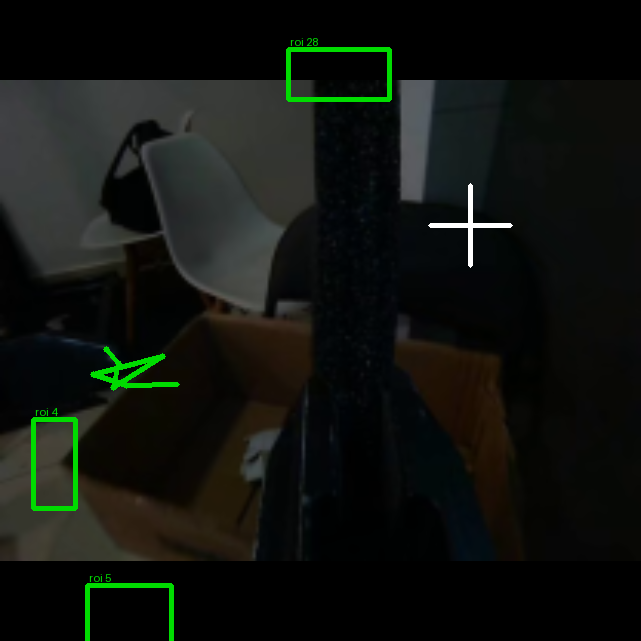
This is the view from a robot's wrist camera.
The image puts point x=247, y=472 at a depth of 0.569 metres.
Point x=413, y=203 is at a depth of 0.601 metres.
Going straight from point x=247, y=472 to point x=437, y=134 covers 0.541 metres.
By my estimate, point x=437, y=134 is 0.571 metres from the camera.
